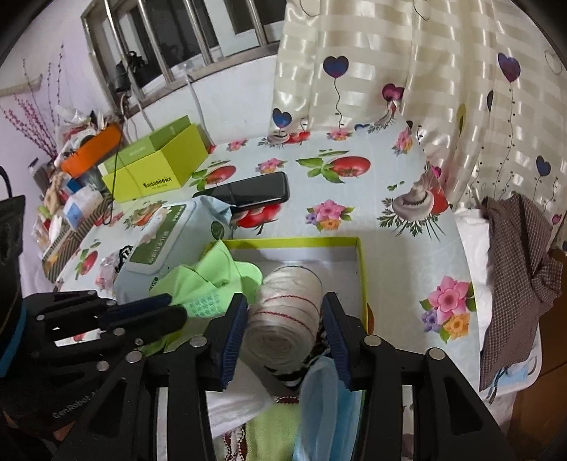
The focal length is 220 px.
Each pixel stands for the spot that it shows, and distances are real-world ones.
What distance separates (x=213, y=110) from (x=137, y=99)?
29.3cm

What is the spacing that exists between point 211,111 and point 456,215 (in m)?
0.62

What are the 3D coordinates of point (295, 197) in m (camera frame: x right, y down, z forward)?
(0.017, -0.046, 0.305)

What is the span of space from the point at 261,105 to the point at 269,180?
0.23 meters

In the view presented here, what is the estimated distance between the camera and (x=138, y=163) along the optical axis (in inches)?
15.20

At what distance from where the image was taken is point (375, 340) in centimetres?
7.3

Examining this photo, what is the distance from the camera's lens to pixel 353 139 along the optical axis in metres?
0.40

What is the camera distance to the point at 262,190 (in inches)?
12.51

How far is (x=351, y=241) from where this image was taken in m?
0.19

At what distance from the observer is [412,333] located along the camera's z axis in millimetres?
142

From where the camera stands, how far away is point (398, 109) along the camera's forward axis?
328mm

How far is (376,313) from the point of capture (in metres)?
0.17

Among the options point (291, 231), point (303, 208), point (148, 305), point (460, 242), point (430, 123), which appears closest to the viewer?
point (148, 305)

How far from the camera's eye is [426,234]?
0.626 feet

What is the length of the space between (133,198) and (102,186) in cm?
25.9

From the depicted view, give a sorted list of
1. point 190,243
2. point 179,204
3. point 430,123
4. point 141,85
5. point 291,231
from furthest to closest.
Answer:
point 141,85
point 430,123
point 291,231
point 179,204
point 190,243

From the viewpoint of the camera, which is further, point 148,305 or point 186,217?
point 186,217

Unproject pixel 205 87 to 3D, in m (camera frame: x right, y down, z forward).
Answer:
(-0.186, -0.346, 0.427)

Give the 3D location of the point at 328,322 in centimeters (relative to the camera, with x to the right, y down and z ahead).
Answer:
(2.2, 4.4, 9.9)

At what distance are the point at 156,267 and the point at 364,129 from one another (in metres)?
0.44

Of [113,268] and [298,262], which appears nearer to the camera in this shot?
[298,262]

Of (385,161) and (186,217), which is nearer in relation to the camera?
(186,217)

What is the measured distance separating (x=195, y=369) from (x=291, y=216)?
0.764ft
